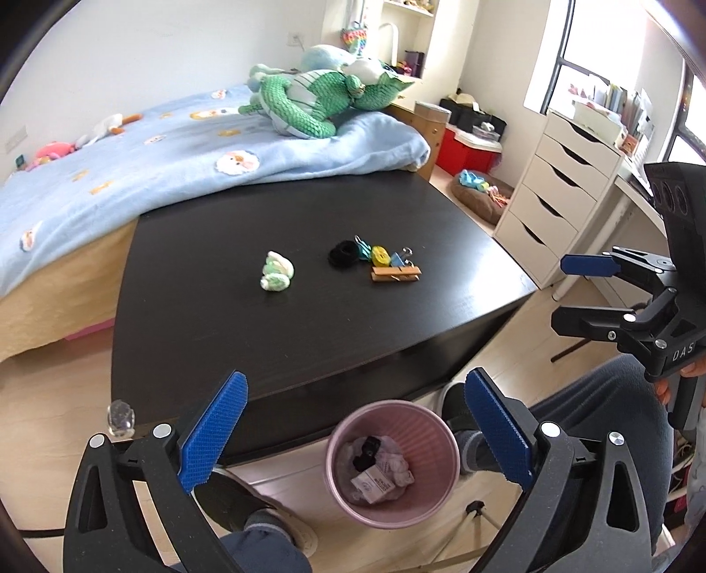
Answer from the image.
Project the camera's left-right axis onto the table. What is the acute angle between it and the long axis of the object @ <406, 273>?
9°
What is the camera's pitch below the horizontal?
47°
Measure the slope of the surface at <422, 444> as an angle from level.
85°
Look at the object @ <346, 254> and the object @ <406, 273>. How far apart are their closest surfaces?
0.025 metres
